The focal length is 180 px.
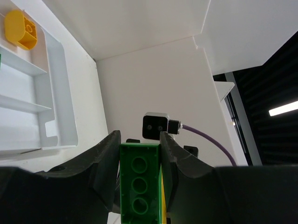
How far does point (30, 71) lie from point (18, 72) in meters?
0.022

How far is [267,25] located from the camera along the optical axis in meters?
0.948

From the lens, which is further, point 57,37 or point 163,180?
point 57,37

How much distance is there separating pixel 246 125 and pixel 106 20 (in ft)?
12.601

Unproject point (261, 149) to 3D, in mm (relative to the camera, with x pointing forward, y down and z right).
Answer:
(3682, 712, 2267)

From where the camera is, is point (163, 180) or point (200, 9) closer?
point (163, 180)

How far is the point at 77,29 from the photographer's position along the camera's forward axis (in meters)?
0.687

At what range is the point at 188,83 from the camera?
2.846ft

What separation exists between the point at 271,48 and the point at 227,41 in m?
0.420

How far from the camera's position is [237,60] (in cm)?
128.8

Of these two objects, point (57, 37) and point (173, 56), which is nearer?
point (57, 37)

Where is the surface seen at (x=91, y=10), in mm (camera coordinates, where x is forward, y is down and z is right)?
(614, -352, -201)

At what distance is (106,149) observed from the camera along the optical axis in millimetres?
100

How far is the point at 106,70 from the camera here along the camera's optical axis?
91.8 cm

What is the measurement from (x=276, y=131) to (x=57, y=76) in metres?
3.790

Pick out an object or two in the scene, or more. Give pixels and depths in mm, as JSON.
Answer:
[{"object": "green brick", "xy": [140, 182], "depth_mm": 125}]

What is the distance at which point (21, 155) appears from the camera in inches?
12.16

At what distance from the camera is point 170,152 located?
0.097 m
